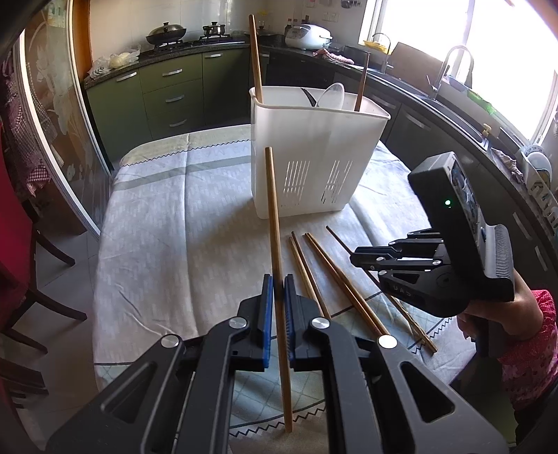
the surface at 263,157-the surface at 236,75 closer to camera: the surface at 263,157
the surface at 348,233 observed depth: 0.288 m
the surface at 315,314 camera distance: 0.088 m
